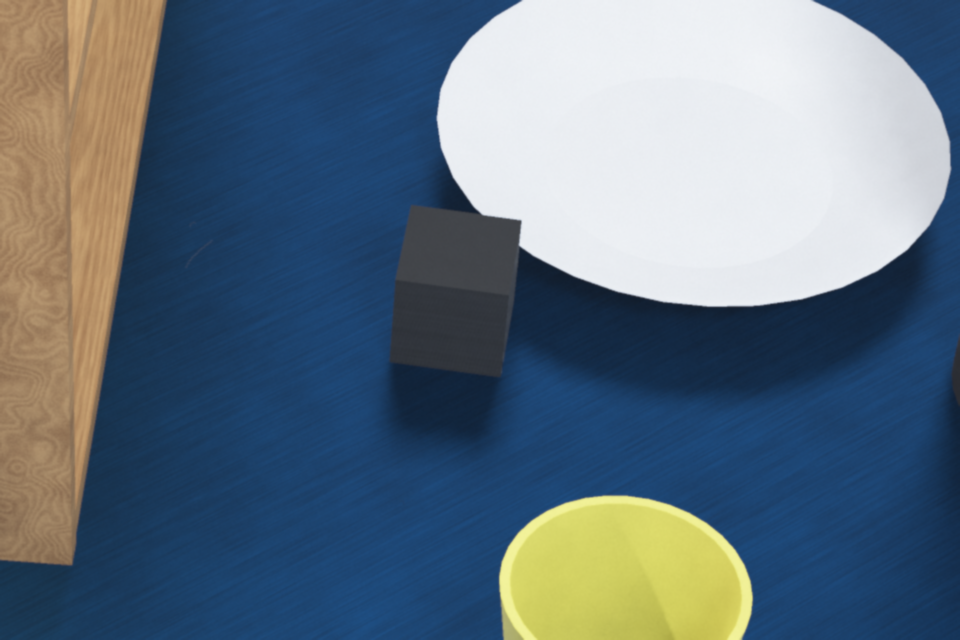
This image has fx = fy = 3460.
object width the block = 0.04 m
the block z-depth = 1.22 m
